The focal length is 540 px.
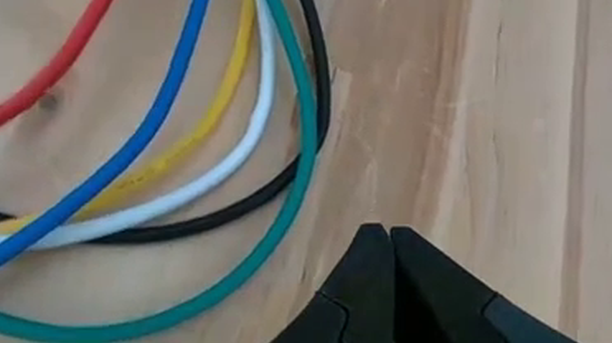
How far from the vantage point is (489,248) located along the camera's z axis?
0.175m

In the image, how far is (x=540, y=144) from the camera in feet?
0.632

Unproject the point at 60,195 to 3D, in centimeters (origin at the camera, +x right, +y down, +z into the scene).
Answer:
(-6.6, 0.6, 14.9)

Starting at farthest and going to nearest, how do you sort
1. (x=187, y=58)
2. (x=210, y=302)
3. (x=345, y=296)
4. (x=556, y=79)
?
(x=556, y=79) → (x=187, y=58) → (x=210, y=302) → (x=345, y=296)

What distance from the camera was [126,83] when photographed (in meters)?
0.163

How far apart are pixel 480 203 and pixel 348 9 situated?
84mm

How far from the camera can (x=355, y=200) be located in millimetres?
169

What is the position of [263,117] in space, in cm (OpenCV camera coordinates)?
(-1.3, -1.7, 16.8)

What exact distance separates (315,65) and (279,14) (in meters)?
0.021

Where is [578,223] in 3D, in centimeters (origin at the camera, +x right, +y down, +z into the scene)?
(9.8, 1.9, 18.6)

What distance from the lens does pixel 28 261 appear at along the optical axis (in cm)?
14.3

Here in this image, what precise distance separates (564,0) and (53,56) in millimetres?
198

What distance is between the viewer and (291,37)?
0.583ft

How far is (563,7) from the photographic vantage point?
218mm

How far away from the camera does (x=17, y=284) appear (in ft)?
0.460

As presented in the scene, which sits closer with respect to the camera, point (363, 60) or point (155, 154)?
point (155, 154)

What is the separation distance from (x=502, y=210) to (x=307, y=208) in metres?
0.069

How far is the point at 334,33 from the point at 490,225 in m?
0.085

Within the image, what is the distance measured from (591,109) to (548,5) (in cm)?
4.9

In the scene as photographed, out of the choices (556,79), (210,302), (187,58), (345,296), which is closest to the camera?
(345,296)

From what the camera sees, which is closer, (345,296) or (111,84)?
(345,296)

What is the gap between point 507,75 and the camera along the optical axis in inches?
7.85

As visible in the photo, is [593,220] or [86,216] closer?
[86,216]
